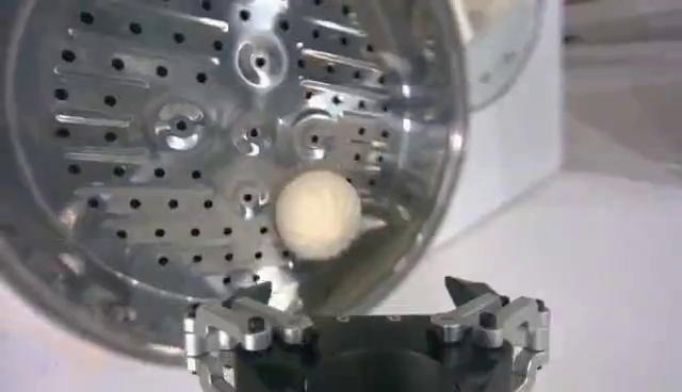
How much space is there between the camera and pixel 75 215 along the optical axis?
0.723ft

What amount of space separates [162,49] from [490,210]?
1.819 ft

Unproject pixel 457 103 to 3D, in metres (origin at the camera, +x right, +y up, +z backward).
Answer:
(0.083, 0.070, -0.251)

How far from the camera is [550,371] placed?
370mm

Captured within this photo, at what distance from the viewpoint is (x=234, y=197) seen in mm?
263

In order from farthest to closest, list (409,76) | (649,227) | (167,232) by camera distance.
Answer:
1. (649,227)
2. (409,76)
3. (167,232)

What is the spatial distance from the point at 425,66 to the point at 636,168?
0.563m

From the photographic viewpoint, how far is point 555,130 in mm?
616

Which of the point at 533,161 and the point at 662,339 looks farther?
the point at 533,161

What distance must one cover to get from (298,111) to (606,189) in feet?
1.892

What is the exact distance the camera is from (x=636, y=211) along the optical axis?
0.520 meters

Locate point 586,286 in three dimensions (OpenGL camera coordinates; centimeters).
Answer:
(31.2, -10.9, -44.2)

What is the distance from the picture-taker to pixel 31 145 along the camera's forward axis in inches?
7.89

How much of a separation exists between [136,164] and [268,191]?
91mm

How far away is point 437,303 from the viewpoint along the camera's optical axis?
1.631 feet

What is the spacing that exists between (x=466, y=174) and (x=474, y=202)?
0.197 feet

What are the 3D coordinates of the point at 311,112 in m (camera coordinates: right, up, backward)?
(-0.025, 0.068, -0.269)

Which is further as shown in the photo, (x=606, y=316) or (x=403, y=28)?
(x=606, y=316)

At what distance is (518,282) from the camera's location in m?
0.480

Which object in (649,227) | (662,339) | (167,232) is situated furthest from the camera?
(649,227)

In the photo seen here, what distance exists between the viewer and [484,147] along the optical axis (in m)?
0.558

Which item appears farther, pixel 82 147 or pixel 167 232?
pixel 167 232

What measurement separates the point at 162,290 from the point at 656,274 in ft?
1.801
